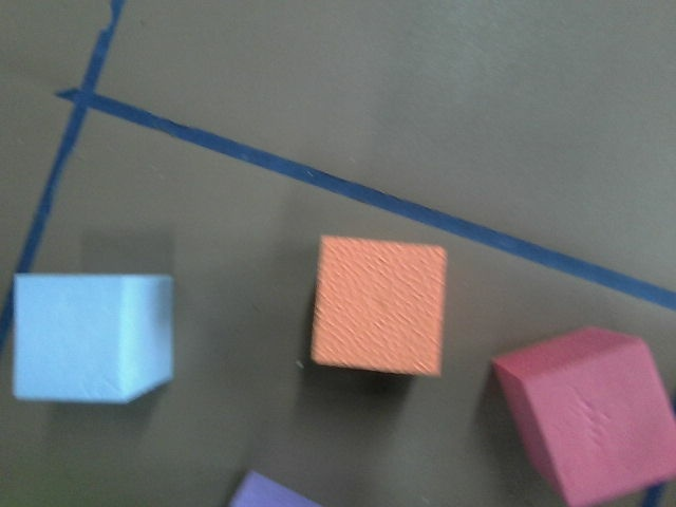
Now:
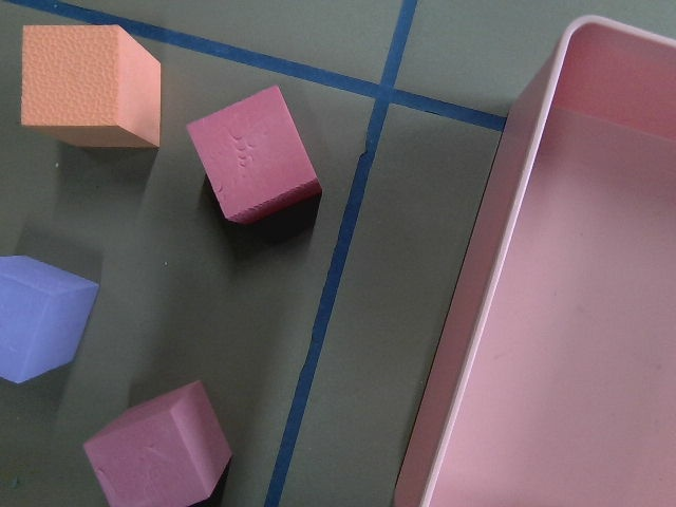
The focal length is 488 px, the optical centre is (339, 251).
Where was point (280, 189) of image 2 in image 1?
[642, 475]
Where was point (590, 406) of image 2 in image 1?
out of view
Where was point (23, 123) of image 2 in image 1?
[315, 358]
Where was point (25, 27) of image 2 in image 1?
[325, 238]
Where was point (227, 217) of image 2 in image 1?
[572, 504]
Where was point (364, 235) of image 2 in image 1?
out of view
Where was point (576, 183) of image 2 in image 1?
out of view
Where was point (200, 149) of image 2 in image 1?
[539, 413]
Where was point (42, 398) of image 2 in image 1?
out of view
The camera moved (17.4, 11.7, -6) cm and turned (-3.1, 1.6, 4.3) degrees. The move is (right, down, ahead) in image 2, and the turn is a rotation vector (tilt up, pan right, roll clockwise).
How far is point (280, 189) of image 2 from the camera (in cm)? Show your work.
Match in image 1: (642, 475)
Lens distortion: small
Without the rotation = (642, 475) rotated by (3.1, -1.6, -4.3) degrees = (632, 419)
Shift in x = 632 - 280 = 352 px
Pixels from centre = 632 - 339 = 293 px
Depth = (focal length * move right - pixels from centre * move ahead) / shift = (488 * 17.4 - 293 * (-6)) / 352 = (8491.2 - (-1758)) / 352 = 10249.2 / 352 = 29.1 cm
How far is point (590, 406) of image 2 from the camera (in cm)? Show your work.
Match in image 1: out of view, so can't triangulate
Estimated depth: about 34.3 cm
